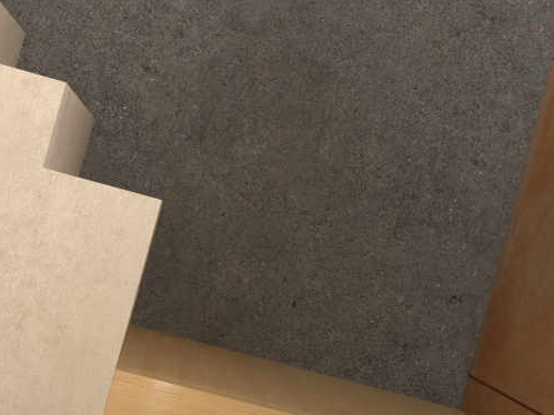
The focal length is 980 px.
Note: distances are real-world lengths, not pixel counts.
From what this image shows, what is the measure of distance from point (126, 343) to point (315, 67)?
1.00 m

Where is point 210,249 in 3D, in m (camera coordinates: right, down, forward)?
(-0.19, 0.12, 2.83)

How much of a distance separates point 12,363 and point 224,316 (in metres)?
0.93

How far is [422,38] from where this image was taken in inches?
114

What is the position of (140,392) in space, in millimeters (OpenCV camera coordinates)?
(-281, 380, 2017)

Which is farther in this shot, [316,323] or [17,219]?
[316,323]

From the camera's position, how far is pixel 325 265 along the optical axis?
9.42 feet

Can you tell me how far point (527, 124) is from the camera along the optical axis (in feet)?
9.65

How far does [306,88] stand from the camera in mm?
2867

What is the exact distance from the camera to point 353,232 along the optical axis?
288 cm

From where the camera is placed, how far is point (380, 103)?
9.48 feet

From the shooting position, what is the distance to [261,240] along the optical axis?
9.35 ft

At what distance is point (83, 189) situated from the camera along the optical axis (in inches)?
79.0

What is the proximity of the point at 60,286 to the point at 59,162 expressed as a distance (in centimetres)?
37

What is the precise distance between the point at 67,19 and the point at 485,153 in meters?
1.28

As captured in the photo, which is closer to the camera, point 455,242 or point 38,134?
point 38,134

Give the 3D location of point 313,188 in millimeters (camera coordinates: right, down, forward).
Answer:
(106, -56, 2866)

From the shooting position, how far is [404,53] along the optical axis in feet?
9.51

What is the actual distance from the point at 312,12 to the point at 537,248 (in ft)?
3.04

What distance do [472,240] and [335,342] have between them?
51cm
